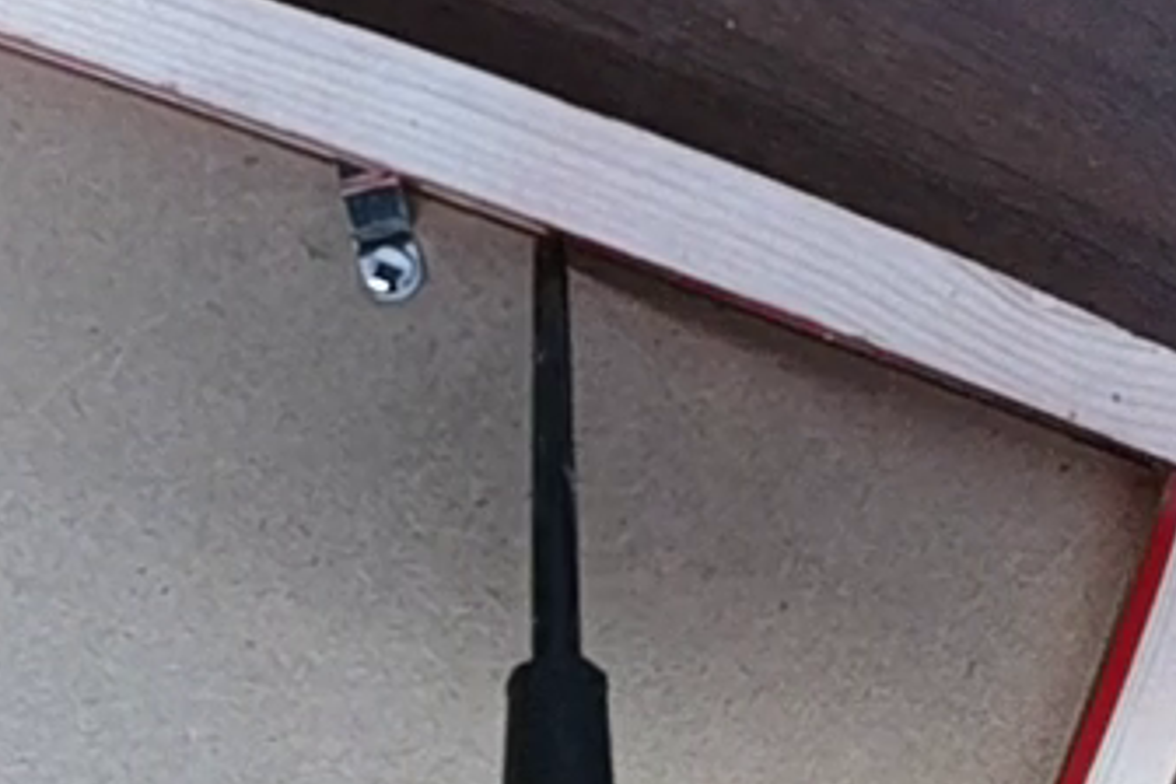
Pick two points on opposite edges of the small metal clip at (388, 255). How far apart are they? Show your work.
Physical size ≈ 1.8 cm
Opposite edges: (369, 170), (400, 303)
Size in pixels = √((400 - 369)² + (303 - 170)²) = 137 px
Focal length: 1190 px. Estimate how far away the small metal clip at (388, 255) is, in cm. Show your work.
Depth = focal length · physical size / size in pixels = 1190 · 1.8 / 137 = 15.6 cm
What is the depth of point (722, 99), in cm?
16.9
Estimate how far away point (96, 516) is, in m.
0.151
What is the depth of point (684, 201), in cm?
15.6
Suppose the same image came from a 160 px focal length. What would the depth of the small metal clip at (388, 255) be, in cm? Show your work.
Depth = focal length · physical size / size in pixels = 160 · 1.8 / 137 = 2.1 cm
